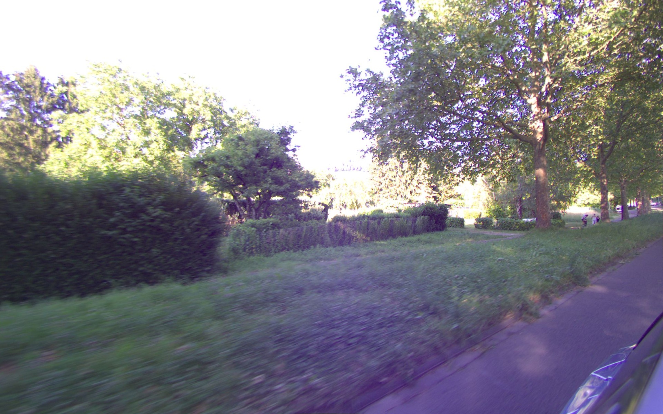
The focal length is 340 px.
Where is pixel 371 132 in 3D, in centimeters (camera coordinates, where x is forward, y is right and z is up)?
(1783, 232, 354)

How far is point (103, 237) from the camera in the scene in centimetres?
832

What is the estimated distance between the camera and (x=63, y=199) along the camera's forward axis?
822 centimetres

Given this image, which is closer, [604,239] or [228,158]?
[604,239]

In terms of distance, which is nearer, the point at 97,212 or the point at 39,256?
the point at 39,256

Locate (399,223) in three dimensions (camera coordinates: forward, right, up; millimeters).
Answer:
(24444, 5178, -1405)

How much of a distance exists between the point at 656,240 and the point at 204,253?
17.1m

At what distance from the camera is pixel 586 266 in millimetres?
7013

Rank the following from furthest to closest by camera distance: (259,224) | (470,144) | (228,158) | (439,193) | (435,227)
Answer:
(439,193)
(435,227)
(470,144)
(228,158)
(259,224)

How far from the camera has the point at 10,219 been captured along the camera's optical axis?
730cm

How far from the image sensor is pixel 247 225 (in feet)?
50.8

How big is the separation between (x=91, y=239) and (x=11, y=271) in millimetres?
1503

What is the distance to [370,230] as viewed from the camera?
851 inches

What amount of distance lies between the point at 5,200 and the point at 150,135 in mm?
28303

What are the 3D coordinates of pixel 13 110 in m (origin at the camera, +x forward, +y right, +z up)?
(43.98, -40.16, 11.38)

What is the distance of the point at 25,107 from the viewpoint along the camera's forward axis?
45587mm

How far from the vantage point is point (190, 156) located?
1874 cm

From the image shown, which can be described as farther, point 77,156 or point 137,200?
point 77,156

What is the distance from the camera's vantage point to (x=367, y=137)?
1759 cm

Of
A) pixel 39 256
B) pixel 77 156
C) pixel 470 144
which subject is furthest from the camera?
pixel 77 156

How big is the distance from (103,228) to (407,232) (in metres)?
20.7

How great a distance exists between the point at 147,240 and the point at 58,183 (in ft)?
7.93

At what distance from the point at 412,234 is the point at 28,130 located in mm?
51082
